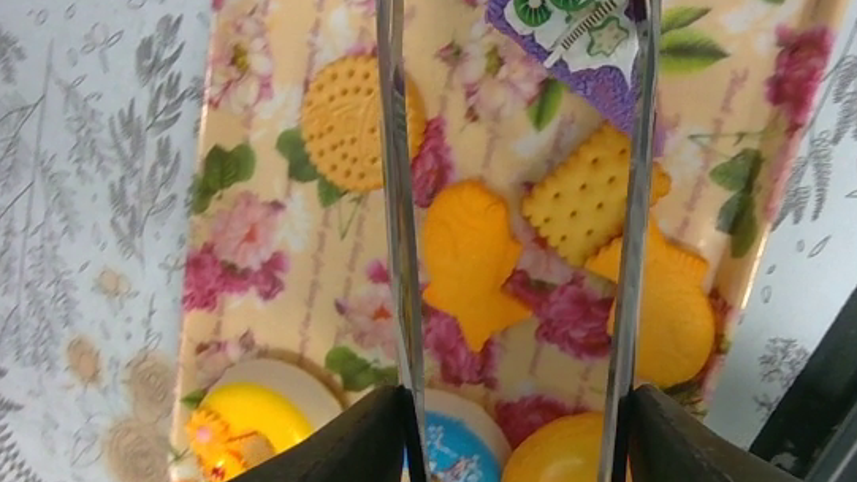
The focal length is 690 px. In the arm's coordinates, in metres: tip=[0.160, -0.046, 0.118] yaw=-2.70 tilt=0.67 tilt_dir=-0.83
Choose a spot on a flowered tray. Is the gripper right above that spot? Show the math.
Flowered tray: at (287, 297)
Where the gripper would land: (589, 297)
Gap right in the picture ~ -0.127 m
Gap up in the picture ~ -0.005 m
Picture right, in the arm's axes = (cos(yaw), sin(yaw)) = (cos(-2.70), sin(-2.70)) = (-0.904, -0.427)
Picture up, in the arm's axes = (-sin(yaw), cos(yaw)) = (0.427, -0.904)
Move = gap right * picture right + gap up * picture up = -0.127 * (-0.904, -0.427) + (-0.005) * (0.427, -0.904) = (0.113, 0.059) m
Target = tip + move = (0.160, -0.046) + (0.113, 0.059) = (0.273, 0.013) m
Length of the move = sqrt(0.113**2 + 0.059**2) = 0.127 m
Lined up (within 0.02 m)? 0.127 >= 0.02, so no
